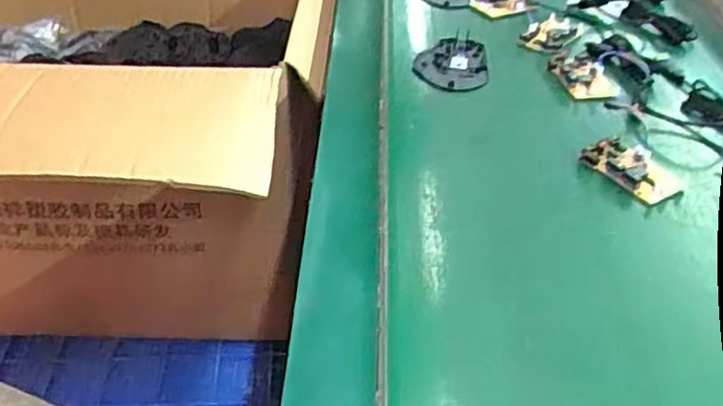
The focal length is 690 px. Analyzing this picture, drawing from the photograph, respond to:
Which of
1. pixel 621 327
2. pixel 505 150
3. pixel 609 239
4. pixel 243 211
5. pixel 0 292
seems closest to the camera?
pixel 621 327

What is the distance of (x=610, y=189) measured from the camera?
22.22 inches

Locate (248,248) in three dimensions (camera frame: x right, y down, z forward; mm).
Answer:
(-132, 53, 808)

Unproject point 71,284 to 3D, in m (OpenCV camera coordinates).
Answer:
(-0.357, 0.100, 0.851)

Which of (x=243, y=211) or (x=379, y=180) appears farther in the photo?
(x=243, y=211)

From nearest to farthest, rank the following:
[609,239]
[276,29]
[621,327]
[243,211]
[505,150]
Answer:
1. [621,327]
2. [609,239]
3. [505,150]
4. [243,211]
5. [276,29]

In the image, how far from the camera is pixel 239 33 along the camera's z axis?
1049 millimetres

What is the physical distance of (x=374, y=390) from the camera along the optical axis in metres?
0.39

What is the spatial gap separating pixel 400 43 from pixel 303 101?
14.3cm

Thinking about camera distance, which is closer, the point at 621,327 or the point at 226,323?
the point at 621,327

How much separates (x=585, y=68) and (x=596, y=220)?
9.59 inches

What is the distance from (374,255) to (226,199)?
1.044ft

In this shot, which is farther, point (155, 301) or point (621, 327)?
point (155, 301)

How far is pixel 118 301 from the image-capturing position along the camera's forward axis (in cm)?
87.0

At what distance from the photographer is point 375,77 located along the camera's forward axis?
687mm

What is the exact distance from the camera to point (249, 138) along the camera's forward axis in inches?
26.48

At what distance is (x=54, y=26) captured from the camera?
1034mm

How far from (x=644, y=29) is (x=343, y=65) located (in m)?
0.39

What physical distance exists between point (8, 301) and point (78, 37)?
0.42 m

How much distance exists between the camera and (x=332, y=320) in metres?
0.43

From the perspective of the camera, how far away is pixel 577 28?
80.0cm

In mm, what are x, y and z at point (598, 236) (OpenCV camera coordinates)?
(177, 25, 515)

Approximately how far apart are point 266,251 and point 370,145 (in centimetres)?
28.5
